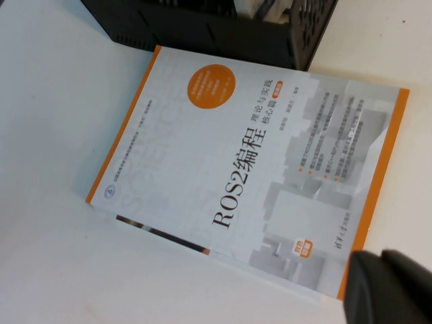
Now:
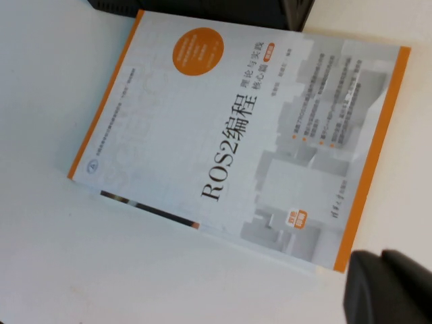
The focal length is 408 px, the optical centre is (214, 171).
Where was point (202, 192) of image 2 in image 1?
[213, 220]
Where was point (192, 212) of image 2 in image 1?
[204, 239]
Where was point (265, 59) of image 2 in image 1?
[274, 96]
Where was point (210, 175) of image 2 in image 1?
[222, 204]
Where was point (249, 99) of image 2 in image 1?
[258, 132]
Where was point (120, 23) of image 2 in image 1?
[138, 56]
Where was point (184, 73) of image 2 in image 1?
[198, 106]
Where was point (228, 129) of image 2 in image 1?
[239, 160]
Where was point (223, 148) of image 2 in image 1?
[234, 178]
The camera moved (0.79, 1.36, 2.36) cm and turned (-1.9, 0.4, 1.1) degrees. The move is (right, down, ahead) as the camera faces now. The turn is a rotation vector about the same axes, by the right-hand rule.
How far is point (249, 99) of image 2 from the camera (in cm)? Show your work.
Match in image 1: (258, 132)
Lens distortion: small
Without the rotation = (258, 132) rotated by (1.9, -0.4, -1.1) degrees = (254, 118)
Parallax in y = 118 - 99 = 19 px
Pixels from centre = 118 - 171 = -53 px
Depth = (focal length × move down - pixels from centre × move ahead) / parallax = (408 × 1.36 - (-53) × 2.36) / 19 = (554.88 - (-125.08)) / 19 = 679.96 / 19 = 35.8 cm
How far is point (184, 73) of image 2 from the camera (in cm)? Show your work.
Match in image 1: (198, 106)
Lens distortion: small
Without the rotation = (198, 106) rotated by (1.9, -0.4, -1.1) degrees = (194, 92)
Parallax in y = 92 - 73 = 19 px
Pixels from centre = 92 - 171 = -79 px
Depth = (focal length × move down - pixels from centre × move ahead) / parallax = (408 × 1.36 - (-79) × 2.36) / 19 = (554.88 - (-186.44)) / 19 = 741.32 / 19 = 39.0 cm
